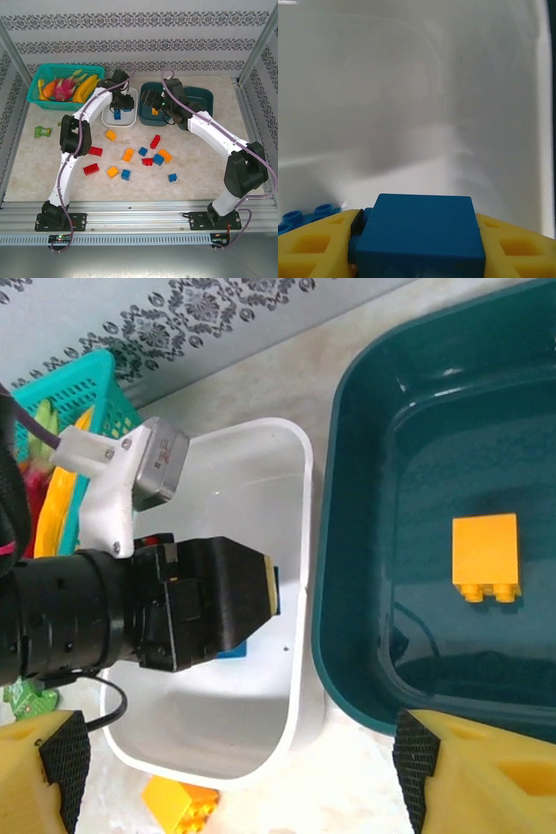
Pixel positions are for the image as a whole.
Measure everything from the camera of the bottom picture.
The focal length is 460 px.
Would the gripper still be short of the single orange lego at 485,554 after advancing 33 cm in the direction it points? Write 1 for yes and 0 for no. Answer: 0
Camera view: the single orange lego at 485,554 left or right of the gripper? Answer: To reach the single orange lego at 485,554, the hand has to go right.
